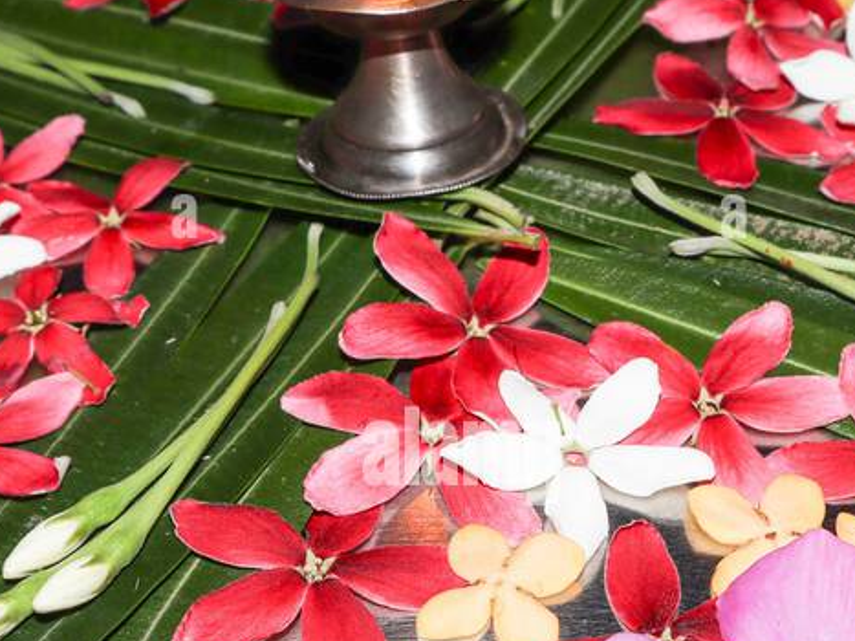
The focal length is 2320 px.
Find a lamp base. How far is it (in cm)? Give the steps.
Location: (414, 160)
Opposite edges: (297, 163), (526, 136)
Apparent size = √((526 − 297)² + (163 − 136)²) = 231 px
Physical size ≈ 2.8 cm
Distance from the camera = focal length × physical size / apparent size = 2320 × 2.8 / 231 = 28.1 cm
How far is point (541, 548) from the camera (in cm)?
24.1
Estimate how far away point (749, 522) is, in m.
0.242
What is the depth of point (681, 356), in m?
0.257
